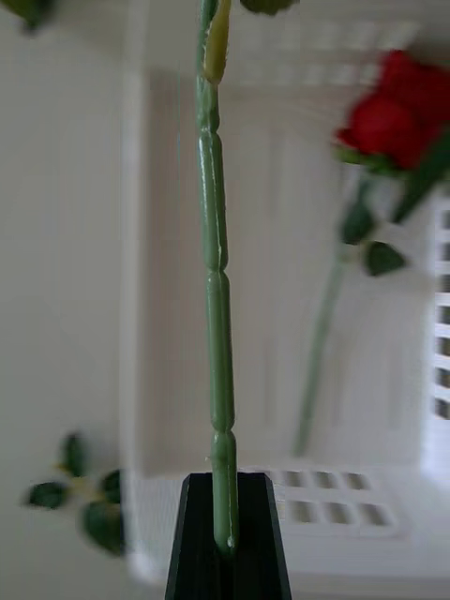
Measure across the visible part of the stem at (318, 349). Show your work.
Physical span ≈ 18.1 cm
Endpoints: (296, 455), (340, 248)
Span in the image = sqrt((340 - 296)^2 + (455 - 248)^2) = 212 px
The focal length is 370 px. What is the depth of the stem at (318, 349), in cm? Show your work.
Distance from the camera = focal length * physical span / span in the image = 370 * 18.1 / 212 = 31.6 cm
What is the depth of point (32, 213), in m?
0.322
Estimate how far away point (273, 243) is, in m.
0.312
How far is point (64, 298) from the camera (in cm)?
32.5
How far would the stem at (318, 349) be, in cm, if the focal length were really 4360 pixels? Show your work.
Distance from the camera = focal length * physical span / span in the image = 4360 * 18.1 / 212 = 372.2 cm
